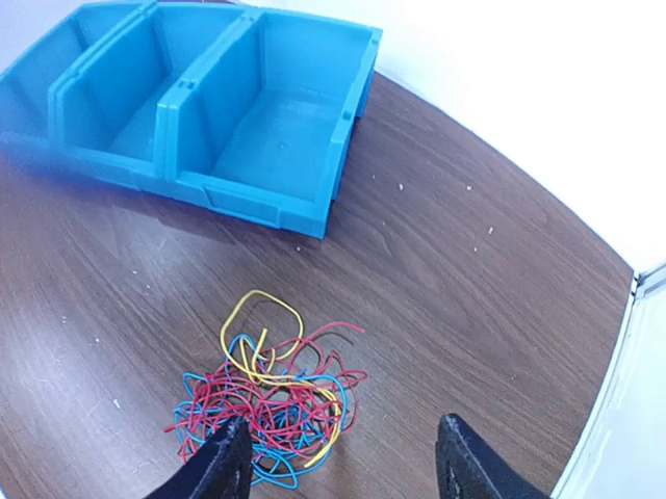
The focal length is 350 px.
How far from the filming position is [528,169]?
460 millimetres

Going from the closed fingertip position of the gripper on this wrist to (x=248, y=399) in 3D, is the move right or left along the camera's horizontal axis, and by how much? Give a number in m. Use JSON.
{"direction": "left", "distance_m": 0.075}

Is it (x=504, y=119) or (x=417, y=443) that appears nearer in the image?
(x=417, y=443)

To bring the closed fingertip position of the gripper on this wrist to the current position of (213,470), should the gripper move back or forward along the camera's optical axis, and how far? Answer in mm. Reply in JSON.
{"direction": "back", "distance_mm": 28}

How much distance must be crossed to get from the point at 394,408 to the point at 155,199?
1.026 feet

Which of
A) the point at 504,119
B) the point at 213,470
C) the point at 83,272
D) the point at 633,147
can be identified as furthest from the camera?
the point at 504,119

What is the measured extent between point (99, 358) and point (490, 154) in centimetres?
50.7

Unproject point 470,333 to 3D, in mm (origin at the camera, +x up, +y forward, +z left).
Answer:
(-82, 314, -126)

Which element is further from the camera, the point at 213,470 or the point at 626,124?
the point at 626,124

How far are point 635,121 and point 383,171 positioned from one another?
0.32m

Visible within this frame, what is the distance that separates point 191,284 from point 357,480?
0.22 m

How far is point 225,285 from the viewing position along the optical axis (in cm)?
30.8

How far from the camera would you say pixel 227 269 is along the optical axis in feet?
1.03

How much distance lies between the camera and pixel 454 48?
412 mm

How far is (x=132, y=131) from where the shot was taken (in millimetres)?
376

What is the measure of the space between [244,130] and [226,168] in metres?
0.06

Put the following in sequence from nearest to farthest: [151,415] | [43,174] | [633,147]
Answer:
[151,415], [633,147], [43,174]

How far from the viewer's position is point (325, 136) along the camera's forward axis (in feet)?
1.32

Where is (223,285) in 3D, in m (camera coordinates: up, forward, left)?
(-0.035, 0.307, 0.104)

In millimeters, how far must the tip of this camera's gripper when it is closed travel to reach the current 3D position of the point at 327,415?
190

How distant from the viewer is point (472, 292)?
13.18 inches

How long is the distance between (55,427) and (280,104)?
0.44m

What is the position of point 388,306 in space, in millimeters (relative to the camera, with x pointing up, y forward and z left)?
(-54, 318, -46)

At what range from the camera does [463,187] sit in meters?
0.40

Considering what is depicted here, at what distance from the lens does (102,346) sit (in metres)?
0.26

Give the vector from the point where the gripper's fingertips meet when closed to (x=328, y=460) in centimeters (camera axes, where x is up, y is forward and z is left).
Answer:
(-11.7, 15.7, 1.0)

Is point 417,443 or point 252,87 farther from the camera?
point 252,87
